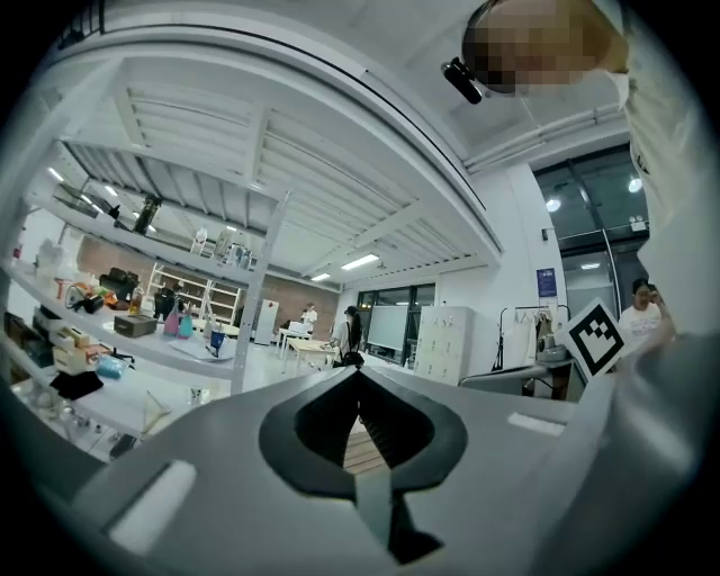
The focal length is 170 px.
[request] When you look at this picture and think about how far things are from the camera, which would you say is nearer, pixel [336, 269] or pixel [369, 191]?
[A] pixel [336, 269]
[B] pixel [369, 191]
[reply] B
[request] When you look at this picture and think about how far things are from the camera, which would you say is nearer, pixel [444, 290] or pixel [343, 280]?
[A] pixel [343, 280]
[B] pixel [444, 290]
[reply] B
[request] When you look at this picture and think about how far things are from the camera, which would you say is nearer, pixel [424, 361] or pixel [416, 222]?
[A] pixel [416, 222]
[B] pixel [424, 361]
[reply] A
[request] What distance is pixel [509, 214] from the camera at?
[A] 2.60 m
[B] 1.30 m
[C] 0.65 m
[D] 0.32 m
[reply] A
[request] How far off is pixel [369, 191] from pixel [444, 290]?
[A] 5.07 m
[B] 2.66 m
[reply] B
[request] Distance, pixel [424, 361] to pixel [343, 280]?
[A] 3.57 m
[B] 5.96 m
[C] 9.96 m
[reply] A
